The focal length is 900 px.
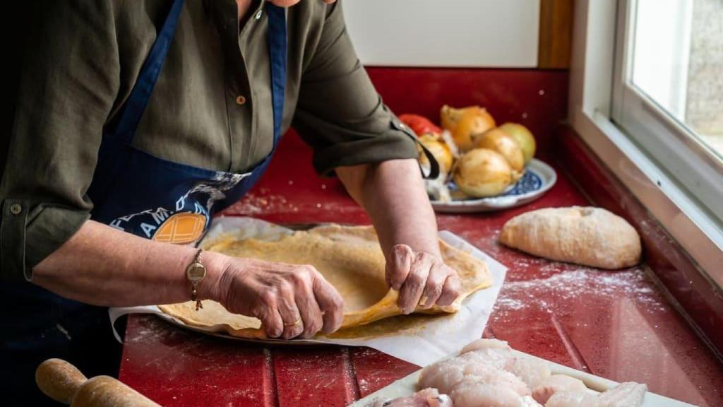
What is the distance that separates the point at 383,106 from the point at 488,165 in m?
0.32

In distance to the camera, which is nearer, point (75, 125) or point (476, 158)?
point (75, 125)

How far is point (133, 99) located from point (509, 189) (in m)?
1.02

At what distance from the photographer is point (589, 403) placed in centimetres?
115

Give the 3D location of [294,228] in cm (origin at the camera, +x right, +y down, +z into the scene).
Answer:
(-14, 5, 191)

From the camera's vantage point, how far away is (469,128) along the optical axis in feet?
7.50

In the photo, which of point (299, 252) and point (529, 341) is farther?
point (299, 252)

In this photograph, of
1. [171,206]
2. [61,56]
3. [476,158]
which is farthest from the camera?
[476,158]

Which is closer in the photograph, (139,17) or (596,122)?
(139,17)

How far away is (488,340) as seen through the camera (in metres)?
1.33

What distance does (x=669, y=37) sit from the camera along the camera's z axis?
204 centimetres

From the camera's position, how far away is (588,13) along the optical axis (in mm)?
2215

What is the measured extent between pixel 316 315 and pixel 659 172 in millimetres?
891

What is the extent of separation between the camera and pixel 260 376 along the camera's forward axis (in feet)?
4.46

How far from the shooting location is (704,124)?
5.91 ft

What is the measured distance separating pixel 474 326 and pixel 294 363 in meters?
0.31

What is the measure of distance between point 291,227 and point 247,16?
0.54m

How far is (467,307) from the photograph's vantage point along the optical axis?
5.08ft

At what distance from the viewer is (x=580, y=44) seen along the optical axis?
2285 millimetres

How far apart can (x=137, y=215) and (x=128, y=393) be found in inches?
20.3

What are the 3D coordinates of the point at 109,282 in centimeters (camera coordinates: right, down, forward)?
(-38, 12, 137)

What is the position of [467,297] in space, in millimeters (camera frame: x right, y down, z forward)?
(186, 164, 1579)

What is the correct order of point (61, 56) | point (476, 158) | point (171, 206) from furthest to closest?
point (476, 158), point (171, 206), point (61, 56)
